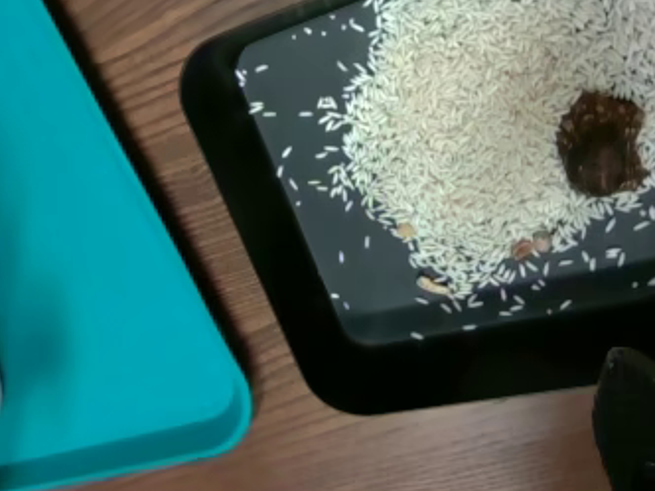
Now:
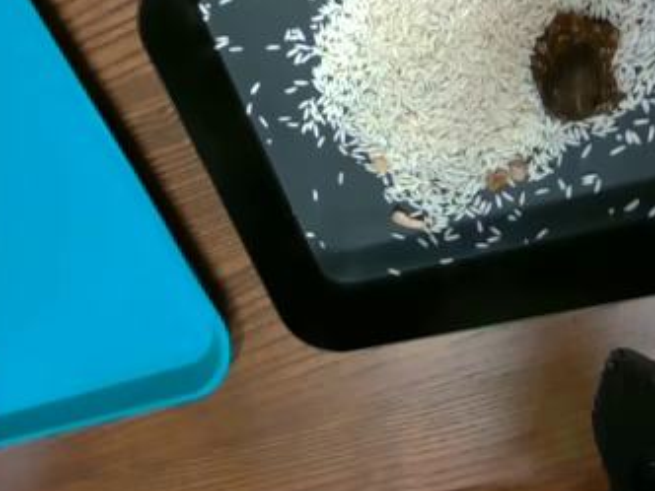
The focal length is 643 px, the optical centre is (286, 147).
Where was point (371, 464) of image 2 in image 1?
out of view
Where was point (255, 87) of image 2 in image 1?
[286, 151]
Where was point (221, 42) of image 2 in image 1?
[256, 107]
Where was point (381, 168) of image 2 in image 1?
[407, 234]
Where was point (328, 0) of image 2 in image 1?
[360, 72]
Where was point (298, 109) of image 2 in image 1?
[328, 174]
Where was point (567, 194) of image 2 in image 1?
[590, 266]
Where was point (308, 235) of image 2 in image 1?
[333, 296]
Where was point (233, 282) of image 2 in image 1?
[257, 340]
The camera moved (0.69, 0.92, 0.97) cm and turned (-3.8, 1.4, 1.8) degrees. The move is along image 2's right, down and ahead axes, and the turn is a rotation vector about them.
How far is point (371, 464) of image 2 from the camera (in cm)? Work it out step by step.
In image 1: out of view, so can't triangulate
Depth by eye ≈ 37.6 cm
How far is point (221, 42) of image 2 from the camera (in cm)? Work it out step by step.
In image 1: (256, 107)
Lens distortion: small
Corrected for the turn = (256, 107) rotated by (3.8, -1.4, -1.8) degrees = (238, 65)
Parallax in y = 65 - 42 = 23 px
Pixels from centre = 65 - 147 = -82 px
Depth = (focal length · move down - pixels from centre · move ahead) / parallax = (643 · 0.92 - (-82) · 0.97) / 23 = (591.56 - (-79.54)) / 23 = 671.1 / 23 = 29.2 cm
